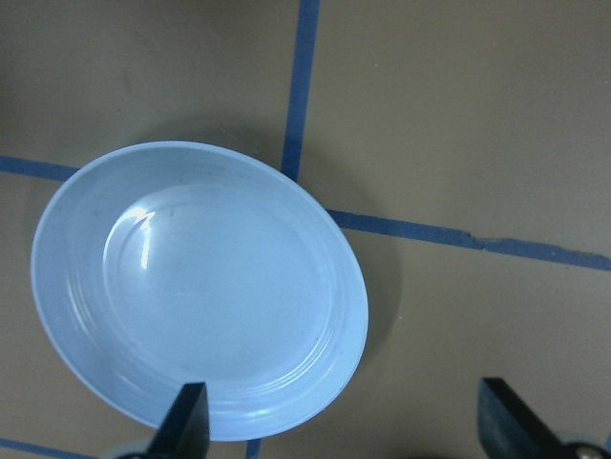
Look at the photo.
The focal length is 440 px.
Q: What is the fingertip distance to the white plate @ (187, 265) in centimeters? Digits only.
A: 14.4
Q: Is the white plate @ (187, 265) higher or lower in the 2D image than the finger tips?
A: higher
